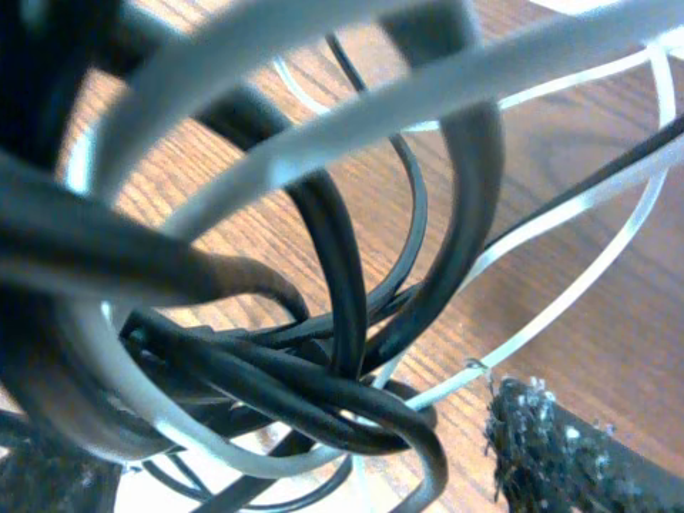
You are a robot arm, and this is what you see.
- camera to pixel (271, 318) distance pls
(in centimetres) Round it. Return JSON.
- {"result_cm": 29}
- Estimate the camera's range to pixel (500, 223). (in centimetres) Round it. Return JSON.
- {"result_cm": 29}
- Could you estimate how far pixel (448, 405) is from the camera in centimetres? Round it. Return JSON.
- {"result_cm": 26}
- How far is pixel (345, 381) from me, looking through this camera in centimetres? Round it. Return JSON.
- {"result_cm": 10}
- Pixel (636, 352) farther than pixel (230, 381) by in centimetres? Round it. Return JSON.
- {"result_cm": 17}
